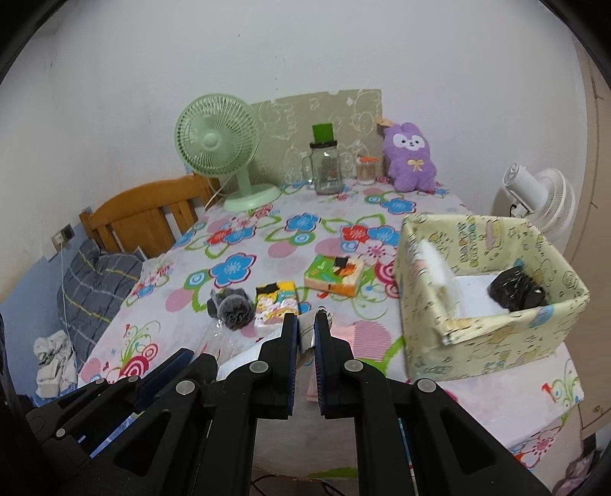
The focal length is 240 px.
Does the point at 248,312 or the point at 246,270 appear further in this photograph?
the point at 246,270

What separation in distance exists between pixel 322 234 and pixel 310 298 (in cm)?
16.5

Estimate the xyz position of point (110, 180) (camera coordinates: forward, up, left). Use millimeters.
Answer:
(771, 381, 904)

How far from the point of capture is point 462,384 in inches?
6.72

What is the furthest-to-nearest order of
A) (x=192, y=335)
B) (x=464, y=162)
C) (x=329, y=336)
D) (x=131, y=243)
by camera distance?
(x=131, y=243)
(x=464, y=162)
(x=192, y=335)
(x=329, y=336)

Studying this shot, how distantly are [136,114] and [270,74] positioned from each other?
551 mm

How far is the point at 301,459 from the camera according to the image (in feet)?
0.49

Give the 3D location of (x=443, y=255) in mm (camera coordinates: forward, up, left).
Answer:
(257, 8, -174)

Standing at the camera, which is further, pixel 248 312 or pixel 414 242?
pixel 248 312

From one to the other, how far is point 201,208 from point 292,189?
0.39 m

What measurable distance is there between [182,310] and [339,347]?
312mm

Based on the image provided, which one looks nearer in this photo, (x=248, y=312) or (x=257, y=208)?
(x=248, y=312)

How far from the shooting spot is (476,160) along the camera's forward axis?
1.933 feet

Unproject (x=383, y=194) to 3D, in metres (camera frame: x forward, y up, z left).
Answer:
(0.566, 0.175, -0.205)

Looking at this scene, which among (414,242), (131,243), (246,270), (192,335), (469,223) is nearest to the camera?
(414,242)

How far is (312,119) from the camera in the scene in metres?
0.62

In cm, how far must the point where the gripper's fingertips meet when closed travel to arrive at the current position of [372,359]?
13.3

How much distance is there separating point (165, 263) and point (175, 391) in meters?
0.48

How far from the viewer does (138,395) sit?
0.09m

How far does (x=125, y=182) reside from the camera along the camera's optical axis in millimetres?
775

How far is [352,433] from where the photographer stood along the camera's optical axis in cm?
16.3

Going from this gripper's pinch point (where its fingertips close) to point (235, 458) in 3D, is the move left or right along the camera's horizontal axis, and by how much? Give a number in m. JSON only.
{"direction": "left", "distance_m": 0.017}

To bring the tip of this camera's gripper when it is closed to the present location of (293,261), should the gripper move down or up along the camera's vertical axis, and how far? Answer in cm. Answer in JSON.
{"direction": "up", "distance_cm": 3.7}

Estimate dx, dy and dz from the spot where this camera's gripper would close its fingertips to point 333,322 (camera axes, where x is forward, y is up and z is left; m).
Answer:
(0.143, -0.036, -0.035)

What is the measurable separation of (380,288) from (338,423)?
7.27 inches

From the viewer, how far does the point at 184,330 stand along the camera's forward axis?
293mm

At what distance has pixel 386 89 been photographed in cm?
52.5
